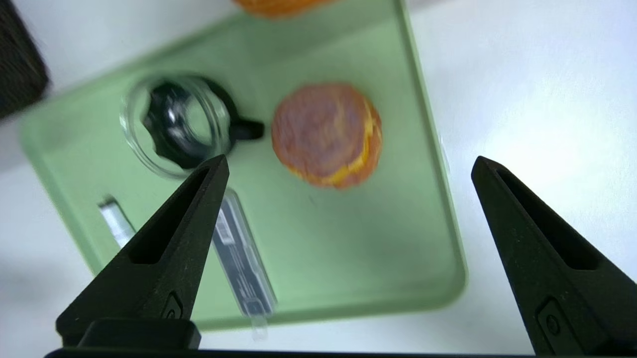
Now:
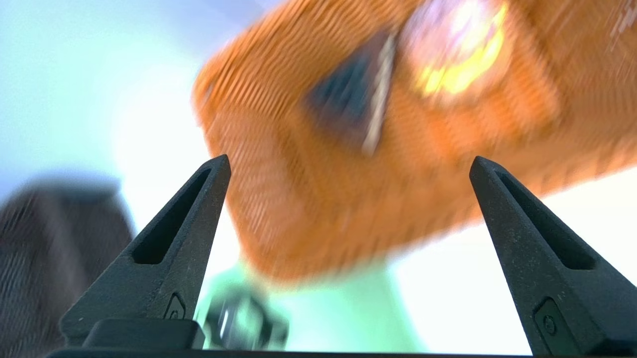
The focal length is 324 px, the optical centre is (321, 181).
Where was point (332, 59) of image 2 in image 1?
out of view
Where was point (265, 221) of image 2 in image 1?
out of view
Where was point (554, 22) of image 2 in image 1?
out of view
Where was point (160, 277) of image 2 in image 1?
on the gripper
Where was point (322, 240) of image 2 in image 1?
out of view
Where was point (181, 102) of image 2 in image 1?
out of view
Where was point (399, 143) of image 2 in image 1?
out of view
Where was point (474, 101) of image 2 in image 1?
out of view
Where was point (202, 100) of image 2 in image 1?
out of view
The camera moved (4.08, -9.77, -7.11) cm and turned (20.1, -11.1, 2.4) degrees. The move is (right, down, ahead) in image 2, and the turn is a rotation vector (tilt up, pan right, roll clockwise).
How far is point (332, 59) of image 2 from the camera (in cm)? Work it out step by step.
Same point in image 1: out of view, so can't triangulate
Depth by eye ~ 28.5 cm
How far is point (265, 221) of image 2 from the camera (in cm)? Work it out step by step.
Same point in image 1: out of view, so can't triangulate
Depth by eye ~ 27.8 cm
